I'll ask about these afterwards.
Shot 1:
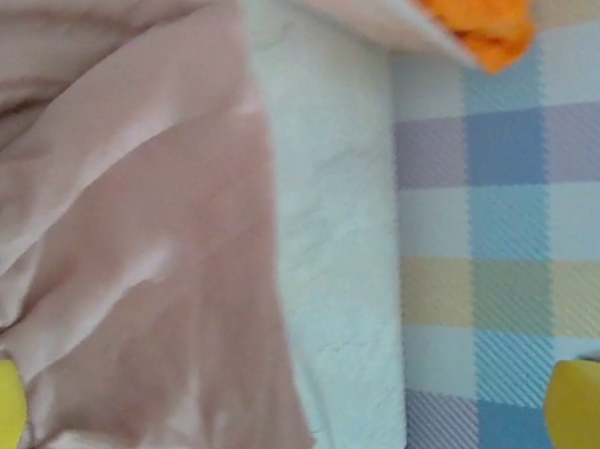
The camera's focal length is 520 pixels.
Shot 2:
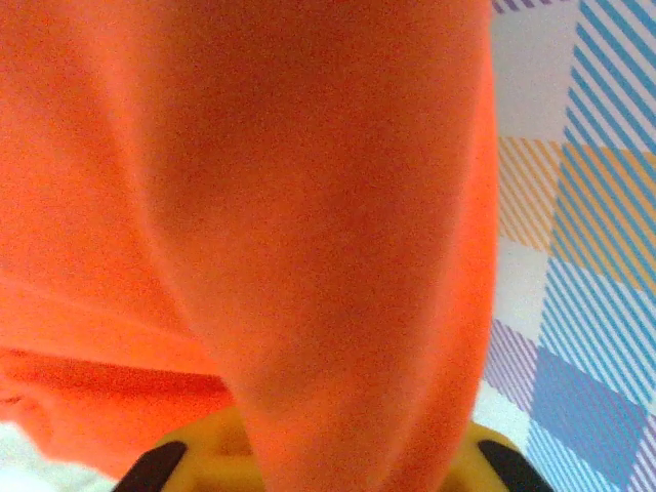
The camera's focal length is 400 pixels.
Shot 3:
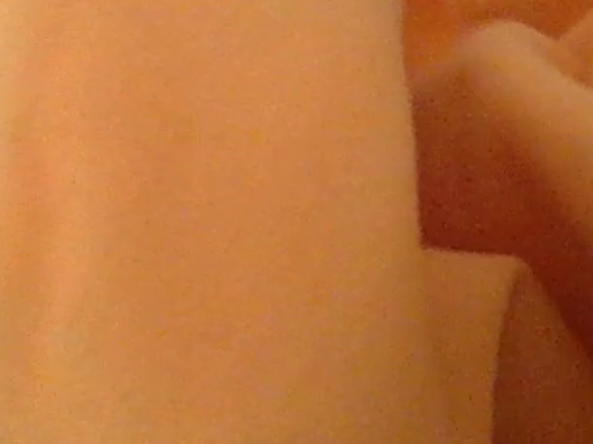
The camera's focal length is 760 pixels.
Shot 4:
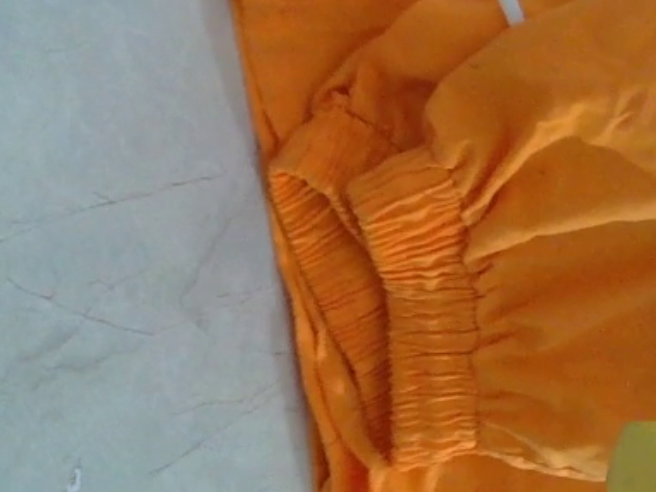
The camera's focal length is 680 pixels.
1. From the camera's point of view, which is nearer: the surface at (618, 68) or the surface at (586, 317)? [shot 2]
That's the surface at (618, 68).
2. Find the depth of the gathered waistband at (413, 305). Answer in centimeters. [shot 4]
Estimated at 27.7 cm.
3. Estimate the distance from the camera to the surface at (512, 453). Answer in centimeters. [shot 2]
6.1 cm, roughly.
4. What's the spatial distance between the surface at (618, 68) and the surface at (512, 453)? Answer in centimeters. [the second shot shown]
Approximately 26.7 cm.
